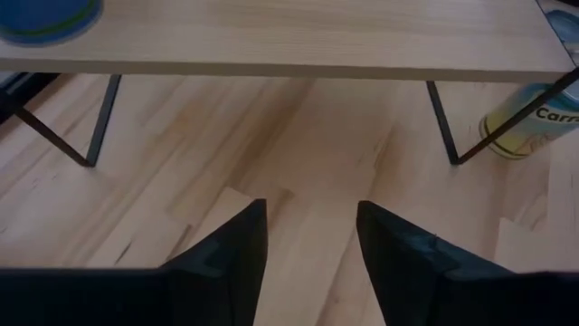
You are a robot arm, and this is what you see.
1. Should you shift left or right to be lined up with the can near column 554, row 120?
Right.
